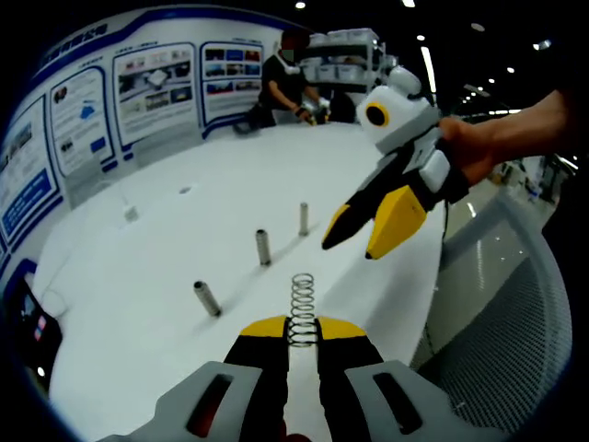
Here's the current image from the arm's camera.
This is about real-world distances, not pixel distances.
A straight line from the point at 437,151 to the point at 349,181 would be 38cm long.
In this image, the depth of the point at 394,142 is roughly 17cm.
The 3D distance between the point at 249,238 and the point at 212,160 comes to 53cm.
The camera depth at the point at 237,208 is 39cm.
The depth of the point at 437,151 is 12cm.
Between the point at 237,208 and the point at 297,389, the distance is 34cm.
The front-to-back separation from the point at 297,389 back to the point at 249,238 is 18cm.
